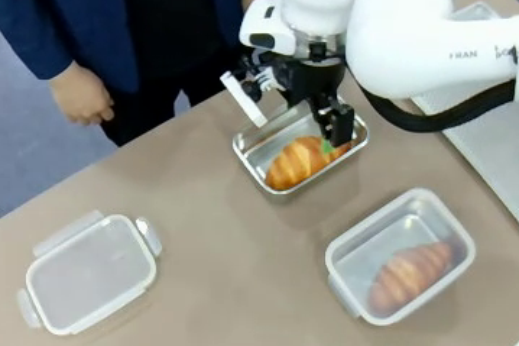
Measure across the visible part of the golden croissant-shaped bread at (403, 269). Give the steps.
Physical size ≈ 6.3 cm
Edge pixels: (393, 256), (422, 293)
Size in the image = √((422 - 393)² + (293 - 256)²) = 47 px
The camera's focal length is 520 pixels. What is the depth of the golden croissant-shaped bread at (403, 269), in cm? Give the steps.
Depth = focal length · physical size / size in the image = 520 · 6.3 / 47 = 69.7 cm
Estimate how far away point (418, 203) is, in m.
0.714
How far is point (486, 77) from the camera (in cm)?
41.9
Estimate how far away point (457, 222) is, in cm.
73.9
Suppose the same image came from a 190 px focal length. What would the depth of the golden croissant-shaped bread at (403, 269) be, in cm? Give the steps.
Depth = focal length · physical size / size in the image = 190 · 6.3 / 47 = 25.5 cm
